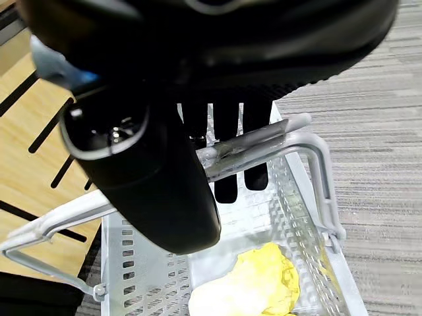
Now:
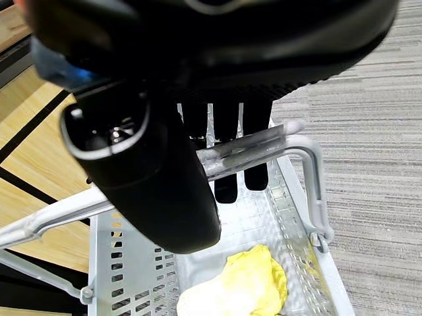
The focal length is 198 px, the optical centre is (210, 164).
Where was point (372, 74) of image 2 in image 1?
hidden
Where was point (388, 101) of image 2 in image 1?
[346, 96]
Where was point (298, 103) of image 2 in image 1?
hidden
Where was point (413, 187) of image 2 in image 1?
[369, 174]
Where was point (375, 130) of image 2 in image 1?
[335, 123]
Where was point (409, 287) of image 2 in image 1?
[369, 266]
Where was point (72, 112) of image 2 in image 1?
on the gripper
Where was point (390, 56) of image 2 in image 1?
hidden
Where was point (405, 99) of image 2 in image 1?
[362, 94]
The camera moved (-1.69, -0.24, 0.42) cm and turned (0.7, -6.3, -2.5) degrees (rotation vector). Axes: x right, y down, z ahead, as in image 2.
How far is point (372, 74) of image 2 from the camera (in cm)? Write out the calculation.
In image 1: hidden, so can't triangulate
Estimated depth ~ 91.2 cm
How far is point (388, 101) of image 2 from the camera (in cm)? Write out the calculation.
In image 1: (346, 96)
Lens distortion: small
Without the rotation = (346, 96) rotated by (-0.7, 6.3, 2.5) degrees = (383, 100)
Shift in x = 383 - 388 = -5 px, too small to triangulate
Estimated depth ~ 79.0 cm
